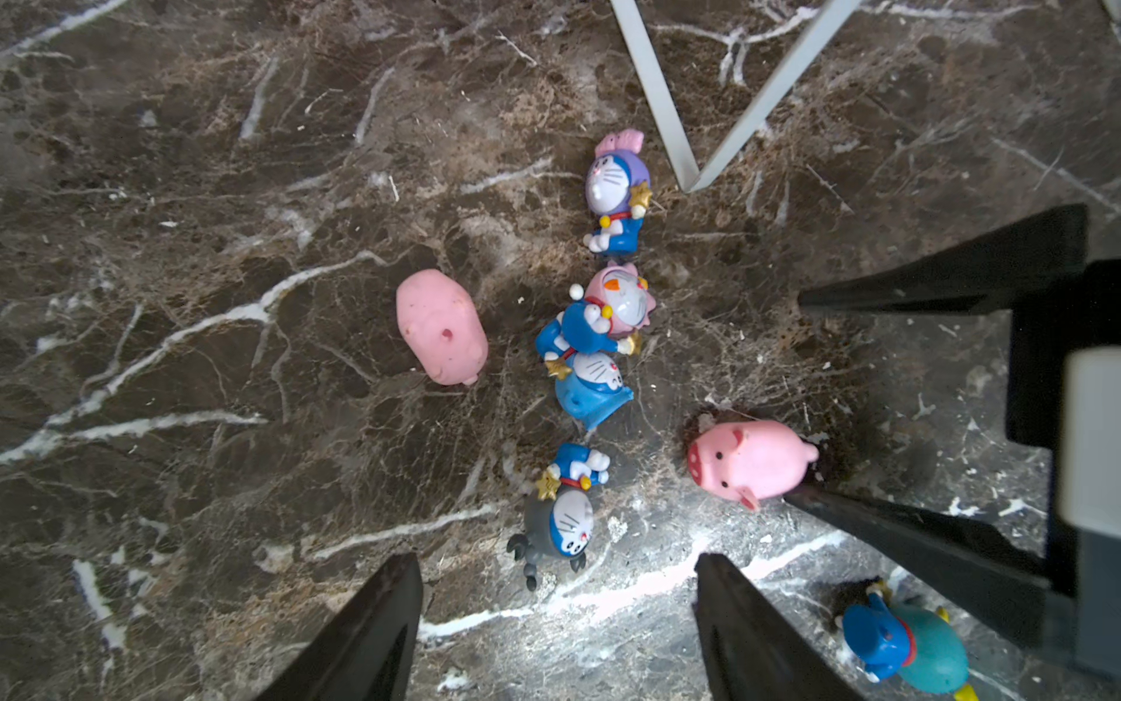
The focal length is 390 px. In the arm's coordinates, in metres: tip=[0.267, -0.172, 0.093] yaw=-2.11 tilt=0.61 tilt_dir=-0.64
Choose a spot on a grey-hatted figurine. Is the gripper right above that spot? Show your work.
Grey-hatted figurine: pixel (558, 509)
Spot straight below the gripper: (546, 508)
Error right in the image ≈ 0.005 m
Error up in the image ≈ -0.001 m
Image right, in the arm's axes = (cos(yaw), sin(yaw)) = (cos(-2.11), sin(-2.11)) = (-0.513, -0.858)
Image up, in the arm's axes = (-sin(yaw), cos(yaw)) = (0.858, -0.513)
Move = error right × image right + error up × image up = 0.005 × (-0.513, -0.858) + (-0.001) × (0.858, -0.513) = (-0.003, -0.004) m
Target = tip + move = (0.267, -0.172) + (-0.003, -0.004) = (0.264, -0.176) m
Distance to move = √((-0.003)² + (-0.004)²) = 0.005 m
Lined up (within 0.02 m)? 0.005 < 0.02, so yes
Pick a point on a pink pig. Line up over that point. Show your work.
Pink pig: pixel (438, 317)
Spot straight below the gripper: (546, 508)
Error right in the image ≈ -0.043 m
Error up in the image ≈ 0.071 m
Image right, in the arm's axes = (cos(yaw), sin(yaw)) = (cos(-2.11), sin(-2.11)) = (-0.513, -0.858)
Image up, in the arm's axes = (-sin(yaw), cos(yaw)) = (0.858, -0.513)
Move = error right × image right + error up × image up = -0.043 × (-0.513, -0.858) + 0.071 × (0.858, -0.513) = (0.083, 0.000) m
Target = tip + move = (0.267, -0.172) + (0.083, 0.000) = (0.350, -0.172) m
Distance to move = √(0.083² + 0.000²) = 0.083 m
Lined up already (within 0.02 m)? 0.083 ≥ 0.02, so no
